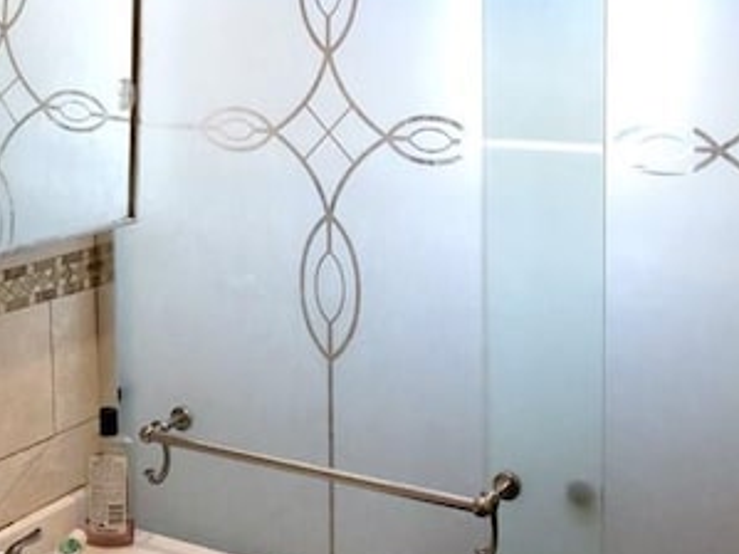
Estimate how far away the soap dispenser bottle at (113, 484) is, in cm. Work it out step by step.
Edge pixels: (110, 403), (110, 547)
Real size ≈ 21.9 cm
Size in pixels = 547 − 403 = 144 px
Focal length ≈ 1270 px
Distance from the camera = focal length × real size / size in pixels = 1270 × 21.9 / 144 = 193.1 cm
